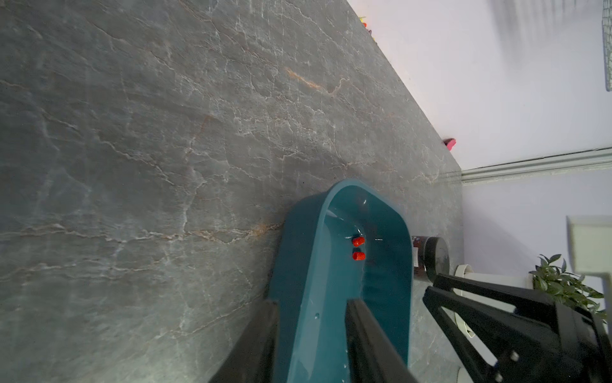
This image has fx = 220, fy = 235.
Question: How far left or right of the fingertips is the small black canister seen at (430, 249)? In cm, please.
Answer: 19 centimeters to the right

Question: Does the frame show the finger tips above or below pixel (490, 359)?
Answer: above

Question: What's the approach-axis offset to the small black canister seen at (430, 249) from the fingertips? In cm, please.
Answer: about 20 centimeters

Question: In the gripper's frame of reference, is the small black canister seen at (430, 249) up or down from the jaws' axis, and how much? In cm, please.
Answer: 14 centimeters down

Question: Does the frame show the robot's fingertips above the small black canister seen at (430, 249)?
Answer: no

